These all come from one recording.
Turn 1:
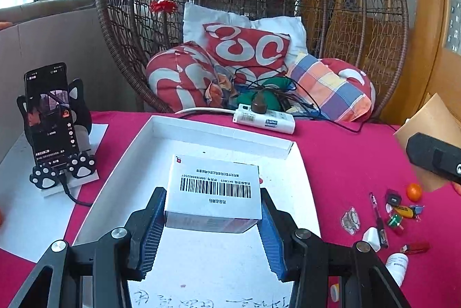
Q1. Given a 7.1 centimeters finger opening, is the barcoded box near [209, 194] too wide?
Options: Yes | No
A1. No

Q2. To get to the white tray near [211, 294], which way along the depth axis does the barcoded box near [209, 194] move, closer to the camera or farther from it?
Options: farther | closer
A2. farther

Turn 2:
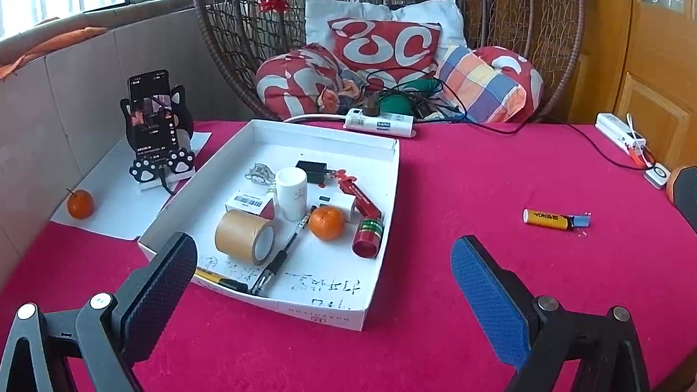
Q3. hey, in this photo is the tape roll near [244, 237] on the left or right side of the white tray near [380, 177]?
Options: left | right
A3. left

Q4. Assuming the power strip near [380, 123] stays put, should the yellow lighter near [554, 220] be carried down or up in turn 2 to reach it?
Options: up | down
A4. up

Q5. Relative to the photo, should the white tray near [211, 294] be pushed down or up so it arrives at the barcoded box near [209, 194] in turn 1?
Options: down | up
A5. up

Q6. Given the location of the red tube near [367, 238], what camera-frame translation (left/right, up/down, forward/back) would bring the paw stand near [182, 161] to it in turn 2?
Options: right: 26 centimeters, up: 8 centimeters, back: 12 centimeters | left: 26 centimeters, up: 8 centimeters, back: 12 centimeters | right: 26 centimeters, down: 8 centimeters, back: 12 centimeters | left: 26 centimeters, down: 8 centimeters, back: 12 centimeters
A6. right: 26 centimeters, down: 8 centimeters, back: 12 centimeters

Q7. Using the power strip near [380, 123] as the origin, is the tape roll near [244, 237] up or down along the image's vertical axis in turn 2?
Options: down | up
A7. down

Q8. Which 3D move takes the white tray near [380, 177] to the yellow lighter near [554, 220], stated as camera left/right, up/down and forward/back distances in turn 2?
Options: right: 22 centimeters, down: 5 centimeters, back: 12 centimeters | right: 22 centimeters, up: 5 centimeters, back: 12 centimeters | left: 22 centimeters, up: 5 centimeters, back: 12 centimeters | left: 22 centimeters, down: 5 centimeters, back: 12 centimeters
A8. right: 22 centimeters, down: 5 centimeters, back: 12 centimeters

